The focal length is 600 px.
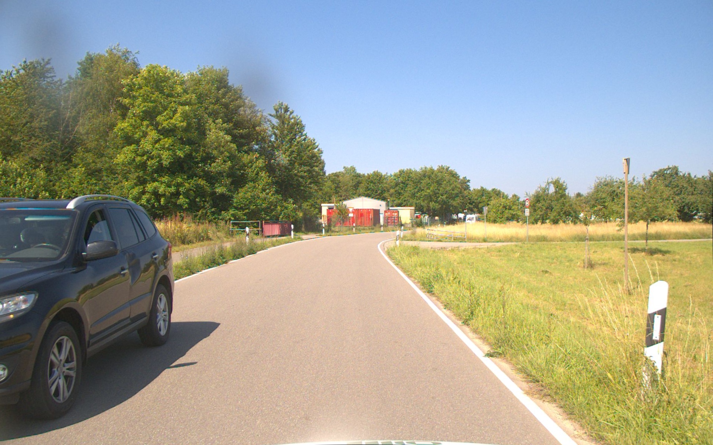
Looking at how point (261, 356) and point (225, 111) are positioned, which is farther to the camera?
point (225, 111)

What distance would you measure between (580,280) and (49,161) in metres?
38.3

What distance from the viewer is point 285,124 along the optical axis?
6334cm

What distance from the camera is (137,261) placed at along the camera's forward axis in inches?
255

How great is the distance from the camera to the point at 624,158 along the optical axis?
18.6 m

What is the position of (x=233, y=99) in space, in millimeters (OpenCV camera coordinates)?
(-11730, -10307, 54336)

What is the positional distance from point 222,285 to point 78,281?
868 cm

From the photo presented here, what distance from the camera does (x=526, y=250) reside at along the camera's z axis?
33429mm

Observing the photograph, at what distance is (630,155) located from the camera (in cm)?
1821

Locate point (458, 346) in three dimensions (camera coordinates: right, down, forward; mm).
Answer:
(1177, 1490, 7322)

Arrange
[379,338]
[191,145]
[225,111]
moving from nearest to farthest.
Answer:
[379,338]
[191,145]
[225,111]

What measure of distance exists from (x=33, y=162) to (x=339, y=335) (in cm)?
4230

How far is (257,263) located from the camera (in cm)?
2096

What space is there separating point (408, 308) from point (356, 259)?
42.8 ft

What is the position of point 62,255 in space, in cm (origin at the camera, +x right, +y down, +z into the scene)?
(-295, 34, 588)

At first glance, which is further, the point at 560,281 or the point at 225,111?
the point at 225,111

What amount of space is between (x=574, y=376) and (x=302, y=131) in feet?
194

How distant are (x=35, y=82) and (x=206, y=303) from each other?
40796 mm

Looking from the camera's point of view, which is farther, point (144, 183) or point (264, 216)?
point (264, 216)

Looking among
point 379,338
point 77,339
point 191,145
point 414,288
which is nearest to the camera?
point 77,339

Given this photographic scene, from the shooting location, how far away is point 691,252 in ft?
121

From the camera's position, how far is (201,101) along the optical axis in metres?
53.3

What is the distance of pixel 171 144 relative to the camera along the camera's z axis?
43.3 meters
